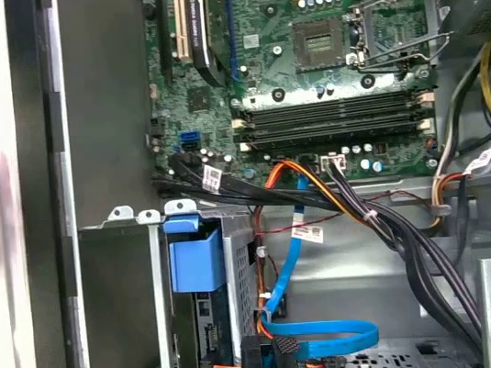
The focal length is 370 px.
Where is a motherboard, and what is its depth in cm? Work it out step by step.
Location: (314, 76)
Opposite edges: (150, 86), (435, 86)
Size in pixels = 435 - 150 = 285 px
Physical size: about 24.8 cm
Distance = focal length * physical size / size in pixels = 370 * 24.8 / 285 = 32.2 cm
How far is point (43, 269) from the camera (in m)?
0.188
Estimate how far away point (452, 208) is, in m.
0.270
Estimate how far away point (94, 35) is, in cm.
24.3
